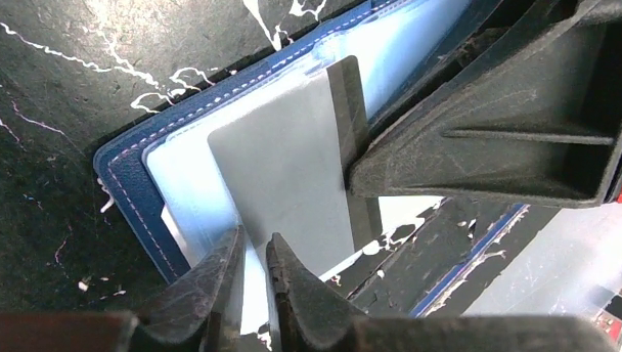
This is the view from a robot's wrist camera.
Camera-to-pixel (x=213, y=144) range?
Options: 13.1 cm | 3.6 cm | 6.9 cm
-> 13.1 cm
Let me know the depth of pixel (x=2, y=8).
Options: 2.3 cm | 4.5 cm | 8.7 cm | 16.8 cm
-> 8.7 cm
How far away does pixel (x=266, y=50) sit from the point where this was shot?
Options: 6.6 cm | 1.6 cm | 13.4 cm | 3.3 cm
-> 13.4 cm
